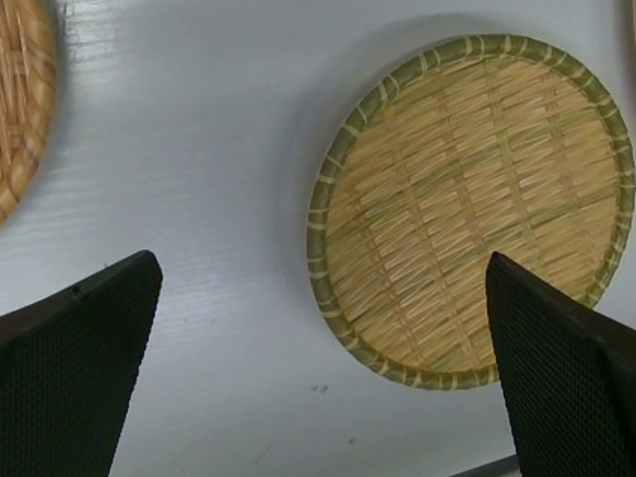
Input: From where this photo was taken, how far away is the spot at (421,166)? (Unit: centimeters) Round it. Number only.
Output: 27
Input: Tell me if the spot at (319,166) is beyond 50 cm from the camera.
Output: no
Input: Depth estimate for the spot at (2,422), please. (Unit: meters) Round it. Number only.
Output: 0.09
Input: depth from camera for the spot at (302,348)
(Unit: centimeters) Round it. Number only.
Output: 30
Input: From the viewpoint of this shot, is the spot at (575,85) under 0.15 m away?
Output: no
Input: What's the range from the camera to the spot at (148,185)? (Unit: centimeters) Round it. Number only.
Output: 25
